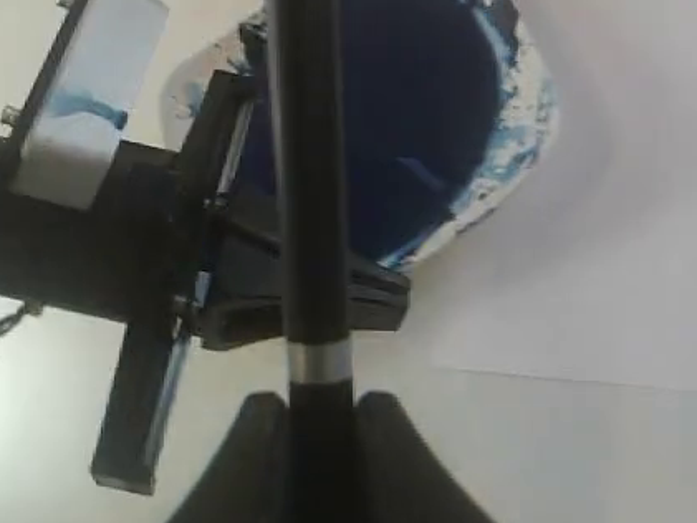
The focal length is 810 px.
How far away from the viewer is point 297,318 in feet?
0.355

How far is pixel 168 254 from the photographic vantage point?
0.905 ft

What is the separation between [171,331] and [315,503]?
0.168 meters

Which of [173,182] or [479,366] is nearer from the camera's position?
[173,182]

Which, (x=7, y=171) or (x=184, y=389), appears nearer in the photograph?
(x=7, y=171)

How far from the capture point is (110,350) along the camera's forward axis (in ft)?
1.737

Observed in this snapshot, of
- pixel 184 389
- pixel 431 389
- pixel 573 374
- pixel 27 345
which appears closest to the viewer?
pixel 573 374

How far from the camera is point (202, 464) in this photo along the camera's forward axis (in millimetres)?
453

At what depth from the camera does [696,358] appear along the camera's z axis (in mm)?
342

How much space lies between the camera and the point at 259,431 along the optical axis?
0.342ft

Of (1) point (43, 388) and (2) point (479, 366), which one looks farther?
(1) point (43, 388)

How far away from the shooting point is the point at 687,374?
0.341 meters

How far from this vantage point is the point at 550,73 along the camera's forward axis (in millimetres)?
434

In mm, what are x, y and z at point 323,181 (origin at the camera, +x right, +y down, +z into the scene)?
(-3, -10, 105)

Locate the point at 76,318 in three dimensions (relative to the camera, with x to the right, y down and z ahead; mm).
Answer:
(-189, 40, 562)

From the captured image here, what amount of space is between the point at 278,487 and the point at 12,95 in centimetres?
72.8

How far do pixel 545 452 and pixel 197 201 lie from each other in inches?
7.35

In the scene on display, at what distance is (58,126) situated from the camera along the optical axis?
270mm

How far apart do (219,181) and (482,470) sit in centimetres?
17.9

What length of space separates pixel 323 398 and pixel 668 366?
27.3 cm

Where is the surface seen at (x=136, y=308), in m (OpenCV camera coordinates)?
(-0.072, 0.016, 0.275)

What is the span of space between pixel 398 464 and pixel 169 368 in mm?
186

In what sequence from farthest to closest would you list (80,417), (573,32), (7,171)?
1. (80,417)
2. (573,32)
3. (7,171)
